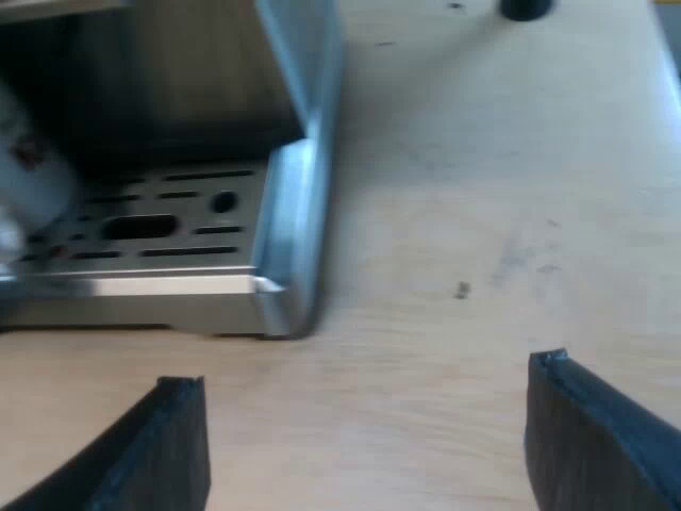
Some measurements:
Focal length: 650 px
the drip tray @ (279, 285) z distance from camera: 387 millimetres
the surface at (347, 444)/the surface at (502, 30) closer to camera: the surface at (347, 444)
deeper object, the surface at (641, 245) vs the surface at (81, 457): the surface at (641, 245)
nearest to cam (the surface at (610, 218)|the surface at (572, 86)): the surface at (610, 218)
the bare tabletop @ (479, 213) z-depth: 451 millimetres
